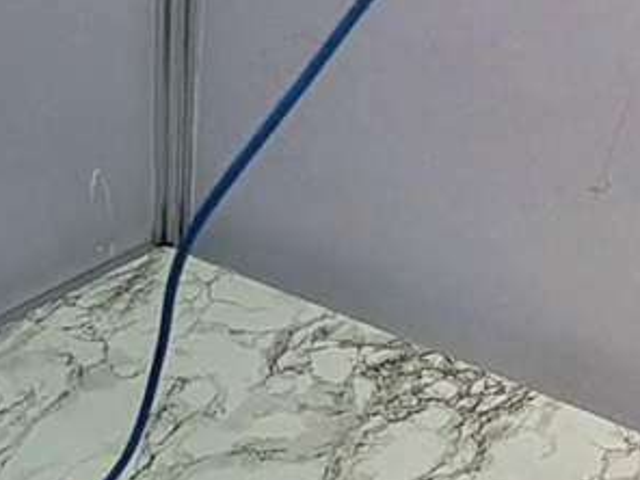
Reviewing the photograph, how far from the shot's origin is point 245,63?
2.405 ft

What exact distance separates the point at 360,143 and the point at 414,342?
0.637ft

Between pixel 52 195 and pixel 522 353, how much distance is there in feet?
1.56

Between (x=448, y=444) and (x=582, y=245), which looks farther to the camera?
(x=582, y=245)

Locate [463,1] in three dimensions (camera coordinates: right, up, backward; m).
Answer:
(0.127, 0.204, -0.602)

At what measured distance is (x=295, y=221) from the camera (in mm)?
766

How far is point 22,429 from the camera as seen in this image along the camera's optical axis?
0.49 m

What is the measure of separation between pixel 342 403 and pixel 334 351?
0.07 meters

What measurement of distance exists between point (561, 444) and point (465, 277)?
192 millimetres

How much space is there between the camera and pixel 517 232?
64.5 centimetres

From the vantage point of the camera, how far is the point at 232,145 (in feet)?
2.54

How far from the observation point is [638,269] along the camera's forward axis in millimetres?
596

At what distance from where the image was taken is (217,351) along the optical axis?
0.62 m

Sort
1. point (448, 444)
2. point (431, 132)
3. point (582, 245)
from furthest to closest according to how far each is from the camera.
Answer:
1. point (431, 132)
2. point (582, 245)
3. point (448, 444)

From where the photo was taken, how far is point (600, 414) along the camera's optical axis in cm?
65.0

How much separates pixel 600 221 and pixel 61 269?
517mm

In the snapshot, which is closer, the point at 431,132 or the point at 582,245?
the point at 582,245

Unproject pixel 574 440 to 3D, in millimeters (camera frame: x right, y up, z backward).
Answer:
(210, -158, -558)

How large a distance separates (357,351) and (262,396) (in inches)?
4.44

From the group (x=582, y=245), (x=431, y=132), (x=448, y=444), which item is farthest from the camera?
(x=431, y=132)

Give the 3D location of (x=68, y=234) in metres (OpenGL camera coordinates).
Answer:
(-0.253, 0.007, -0.704)

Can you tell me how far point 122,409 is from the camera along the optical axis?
53.5 centimetres
